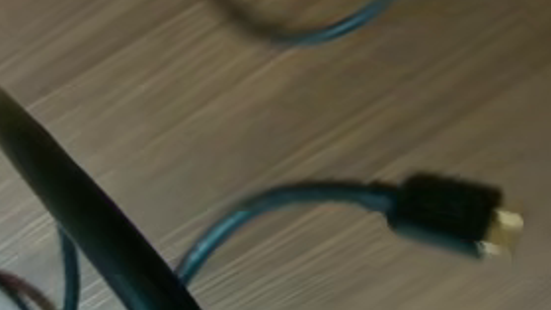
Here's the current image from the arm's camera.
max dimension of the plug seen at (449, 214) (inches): 2
